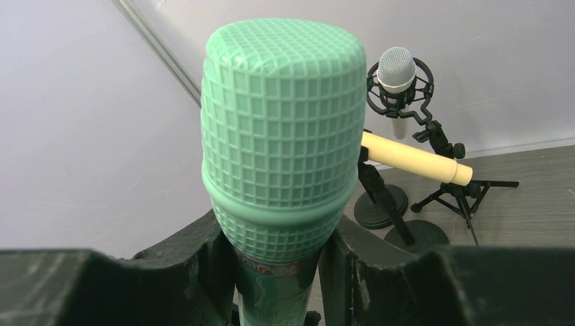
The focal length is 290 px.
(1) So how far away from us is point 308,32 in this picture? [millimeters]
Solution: 67 millimeters, roughly.
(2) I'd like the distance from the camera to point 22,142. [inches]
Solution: The camera is 23.0 inches from point 22,142.
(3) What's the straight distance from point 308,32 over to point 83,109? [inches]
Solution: Looks like 30.1 inches.
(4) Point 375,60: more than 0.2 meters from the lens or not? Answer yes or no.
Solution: Yes
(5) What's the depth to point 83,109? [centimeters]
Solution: Estimated at 66.6 centimeters.
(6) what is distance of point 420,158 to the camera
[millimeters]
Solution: The camera is 363 millimeters from point 420,158.
